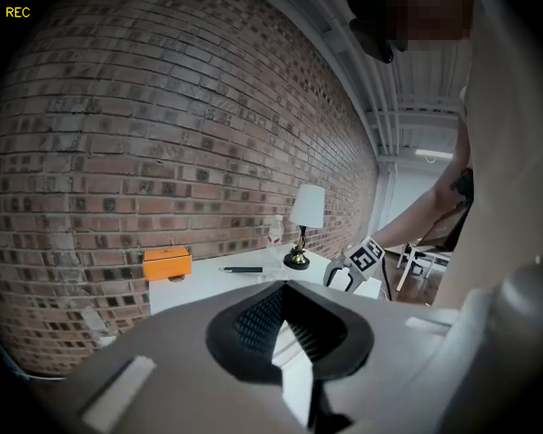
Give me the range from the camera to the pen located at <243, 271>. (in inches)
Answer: About 19.4 in
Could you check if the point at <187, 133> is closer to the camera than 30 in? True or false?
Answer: True
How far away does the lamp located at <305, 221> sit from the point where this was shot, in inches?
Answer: About 23.7 in
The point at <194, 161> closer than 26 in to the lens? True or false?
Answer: True
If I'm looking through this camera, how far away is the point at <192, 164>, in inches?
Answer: About 17.2 in
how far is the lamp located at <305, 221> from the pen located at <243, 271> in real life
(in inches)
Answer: About 13.3 in
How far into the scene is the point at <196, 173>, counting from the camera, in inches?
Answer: About 17.9 in
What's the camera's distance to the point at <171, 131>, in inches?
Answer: About 14.1 in
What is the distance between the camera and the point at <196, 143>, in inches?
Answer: About 16.8 in
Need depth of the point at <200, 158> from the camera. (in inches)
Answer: About 17.7 in
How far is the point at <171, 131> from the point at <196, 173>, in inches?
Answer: About 6.8 in
